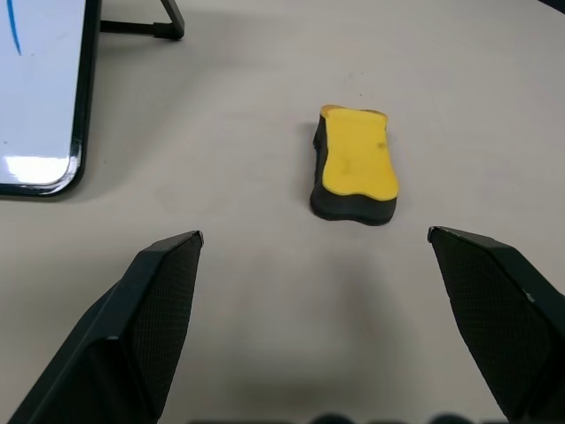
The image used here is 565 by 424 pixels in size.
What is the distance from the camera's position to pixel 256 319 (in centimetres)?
13.0

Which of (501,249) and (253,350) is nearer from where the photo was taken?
(501,249)

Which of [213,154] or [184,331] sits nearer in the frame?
[184,331]

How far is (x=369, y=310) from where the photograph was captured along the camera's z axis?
0.137 metres

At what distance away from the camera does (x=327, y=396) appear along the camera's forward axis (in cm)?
11.5

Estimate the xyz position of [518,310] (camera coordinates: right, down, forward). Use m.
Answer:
(0.045, 0.019, 0.067)

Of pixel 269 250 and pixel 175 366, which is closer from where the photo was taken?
pixel 175 366

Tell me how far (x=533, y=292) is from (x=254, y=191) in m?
0.129

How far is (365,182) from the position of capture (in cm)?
16.3

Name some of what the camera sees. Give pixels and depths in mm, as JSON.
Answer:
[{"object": "eraser", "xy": [356, 165], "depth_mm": 169}]

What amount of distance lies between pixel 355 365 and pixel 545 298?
0.073 m

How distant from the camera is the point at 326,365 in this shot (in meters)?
0.122

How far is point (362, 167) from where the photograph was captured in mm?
168

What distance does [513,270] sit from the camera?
0.071 meters

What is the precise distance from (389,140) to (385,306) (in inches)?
4.39

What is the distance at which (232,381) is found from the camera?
11.4 centimetres

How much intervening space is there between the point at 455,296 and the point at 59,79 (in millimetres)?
171

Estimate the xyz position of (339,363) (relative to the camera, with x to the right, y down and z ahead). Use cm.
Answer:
(2.0, 5.3, 12.3)
